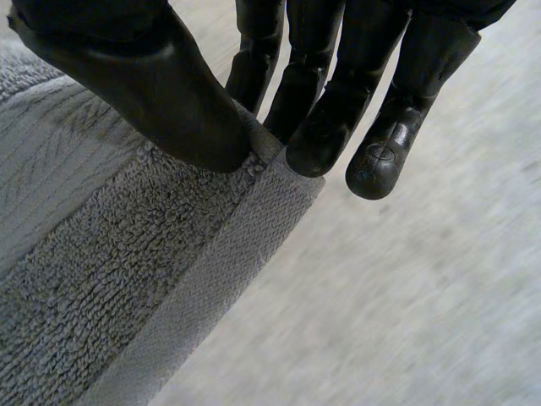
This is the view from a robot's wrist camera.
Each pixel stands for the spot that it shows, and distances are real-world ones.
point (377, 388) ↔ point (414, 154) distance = 37.6cm.
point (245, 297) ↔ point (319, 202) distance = 19.1cm.
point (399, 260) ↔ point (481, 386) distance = 22.1cm.
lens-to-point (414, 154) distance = 55.8cm.
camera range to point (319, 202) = 54.3cm.
